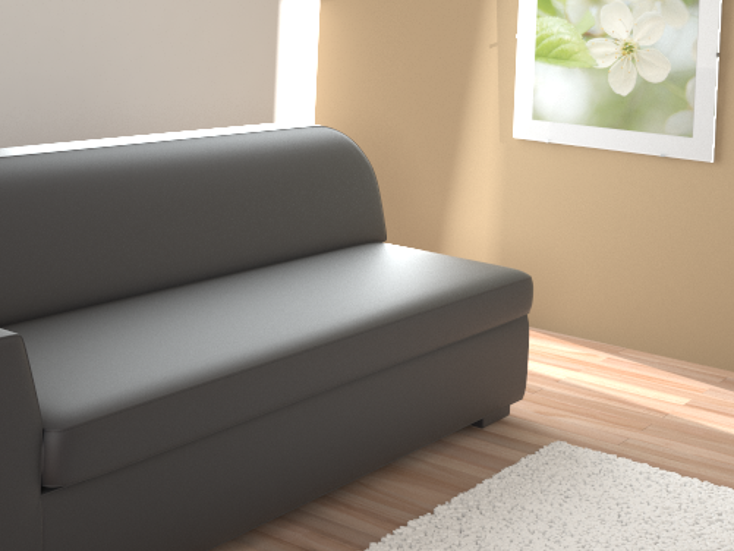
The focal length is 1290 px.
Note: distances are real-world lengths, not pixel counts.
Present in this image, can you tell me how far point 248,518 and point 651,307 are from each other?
235cm

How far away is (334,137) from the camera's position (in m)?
4.40

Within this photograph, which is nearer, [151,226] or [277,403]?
[277,403]

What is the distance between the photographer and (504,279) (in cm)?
399

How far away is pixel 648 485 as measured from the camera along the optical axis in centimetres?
365

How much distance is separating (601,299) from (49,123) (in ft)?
7.22

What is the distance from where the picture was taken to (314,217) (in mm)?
4126

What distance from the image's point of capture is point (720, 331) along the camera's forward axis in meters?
4.87

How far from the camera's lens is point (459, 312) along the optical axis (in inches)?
147

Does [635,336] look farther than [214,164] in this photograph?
Yes

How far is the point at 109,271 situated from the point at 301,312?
51 centimetres

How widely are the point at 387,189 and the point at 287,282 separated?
195cm

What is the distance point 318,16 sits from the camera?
5667mm

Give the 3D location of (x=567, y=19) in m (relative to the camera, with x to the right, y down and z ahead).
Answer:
(0.78, -0.98, 4.96)

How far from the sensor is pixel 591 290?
16.9ft

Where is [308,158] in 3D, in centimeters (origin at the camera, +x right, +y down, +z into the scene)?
(-19, -37, 421)

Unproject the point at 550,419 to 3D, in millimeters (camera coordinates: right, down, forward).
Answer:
(569, 437, 4229)

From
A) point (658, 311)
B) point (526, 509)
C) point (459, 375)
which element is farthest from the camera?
point (658, 311)

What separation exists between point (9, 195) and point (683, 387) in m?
2.51

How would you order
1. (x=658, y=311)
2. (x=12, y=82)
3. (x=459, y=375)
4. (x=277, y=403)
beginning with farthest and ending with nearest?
(x=658, y=311), (x=12, y=82), (x=459, y=375), (x=277, y=403)

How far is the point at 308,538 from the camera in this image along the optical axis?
3.27m

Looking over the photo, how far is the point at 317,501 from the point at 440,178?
7.33 ft

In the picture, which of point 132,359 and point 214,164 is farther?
point 214,164
